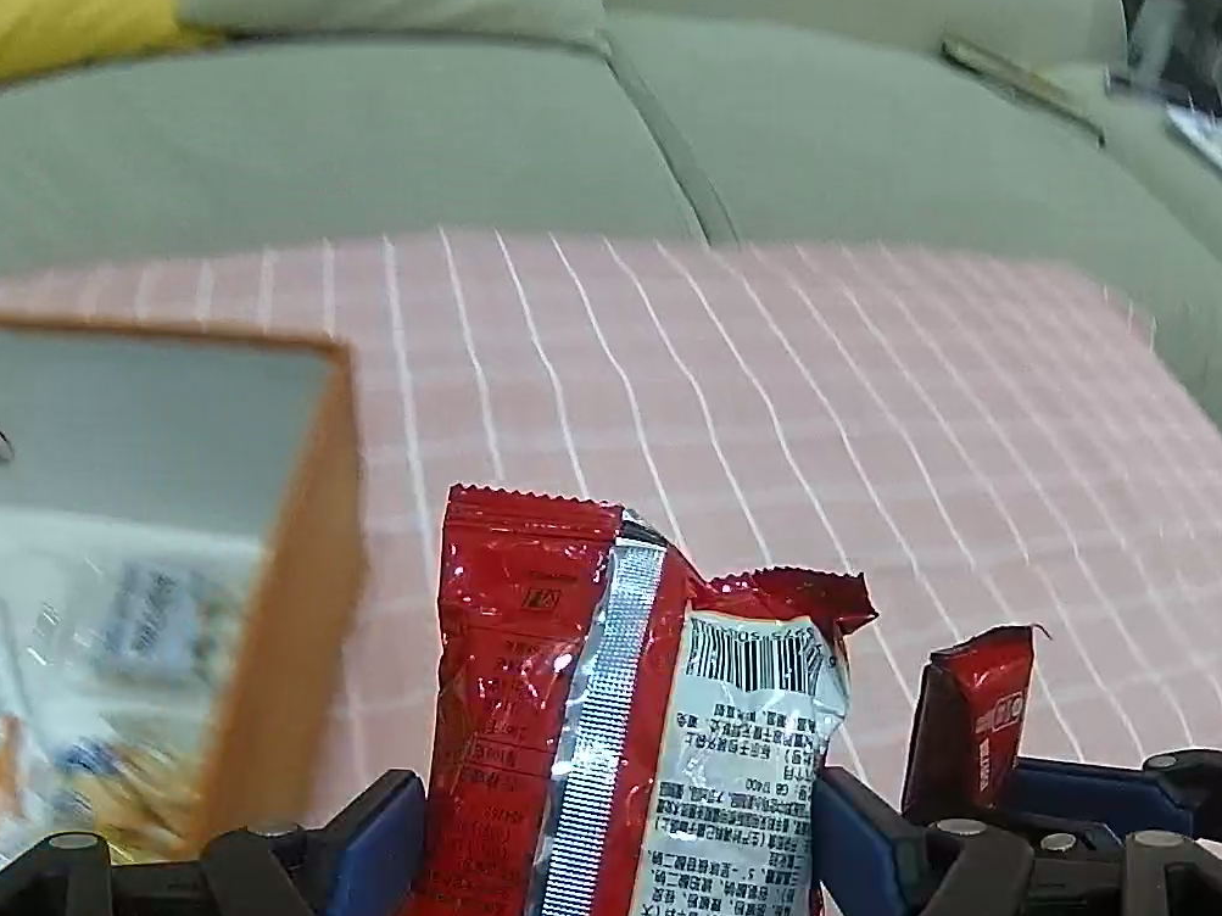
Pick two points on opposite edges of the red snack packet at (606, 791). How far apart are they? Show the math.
Real span: about 5.9 cm
Edges: (431, 769), (808, 817)
Span in the image = sqrt((808 - 431)^2 + (817 - 769)^2) = 380 px
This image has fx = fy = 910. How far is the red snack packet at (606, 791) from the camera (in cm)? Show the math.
Depth = focal length * real span / span in the image = 910 * 5.9 / 380 = 14.1 cm
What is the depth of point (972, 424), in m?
0.51
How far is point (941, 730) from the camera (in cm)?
19.4
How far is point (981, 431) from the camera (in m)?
0.51
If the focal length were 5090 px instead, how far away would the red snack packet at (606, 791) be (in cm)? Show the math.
Depth = focal length * real span / span in the image = 5090 * 5.9 / 380 = 79.0 cm
